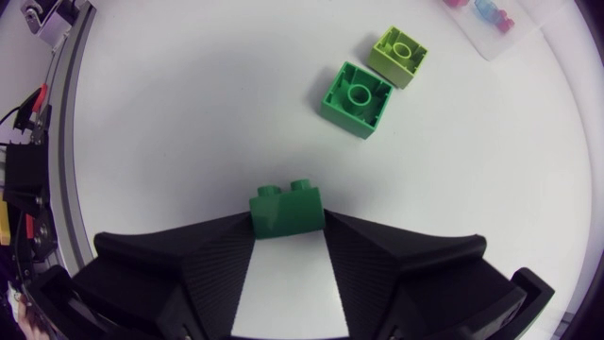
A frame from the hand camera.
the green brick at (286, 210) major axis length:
4.0 cm.
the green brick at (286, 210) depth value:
11.8 cm.
